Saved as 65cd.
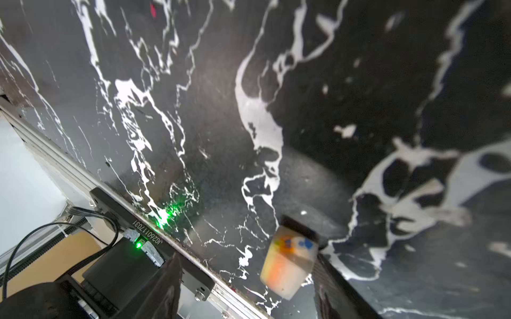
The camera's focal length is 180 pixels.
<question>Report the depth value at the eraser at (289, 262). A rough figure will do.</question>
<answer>87 millimetres</answer>
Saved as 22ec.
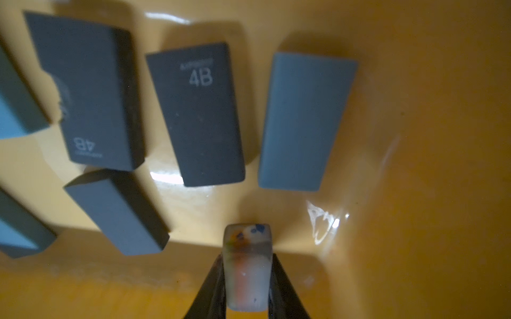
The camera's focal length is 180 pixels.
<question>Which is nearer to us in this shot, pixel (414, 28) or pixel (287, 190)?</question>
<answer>Pixel (414, 28)</answer>
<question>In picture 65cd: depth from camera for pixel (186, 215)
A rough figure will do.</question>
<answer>146 millimetres</answer>
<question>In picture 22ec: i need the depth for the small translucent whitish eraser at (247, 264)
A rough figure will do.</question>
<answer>74 millimetres</answer>
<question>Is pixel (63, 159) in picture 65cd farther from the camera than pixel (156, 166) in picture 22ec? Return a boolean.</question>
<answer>True</answer>
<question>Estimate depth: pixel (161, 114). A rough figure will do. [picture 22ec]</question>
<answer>67 millimetres</answer>
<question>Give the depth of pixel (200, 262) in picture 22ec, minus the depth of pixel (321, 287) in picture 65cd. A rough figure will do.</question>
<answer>21 millimetres</answer>
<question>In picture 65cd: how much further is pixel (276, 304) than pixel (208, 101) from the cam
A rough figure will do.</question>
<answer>79 millimetres</answer>
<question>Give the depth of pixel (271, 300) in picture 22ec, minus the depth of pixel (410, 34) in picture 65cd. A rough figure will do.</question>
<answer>37 millimetres</answer>
